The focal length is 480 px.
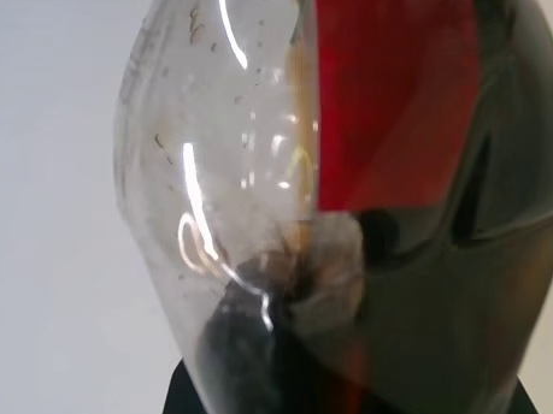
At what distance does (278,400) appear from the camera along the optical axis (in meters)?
0.05

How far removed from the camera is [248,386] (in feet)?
0.16

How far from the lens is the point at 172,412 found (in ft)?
0.22

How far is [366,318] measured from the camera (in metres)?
0.06

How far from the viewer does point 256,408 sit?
50 mm
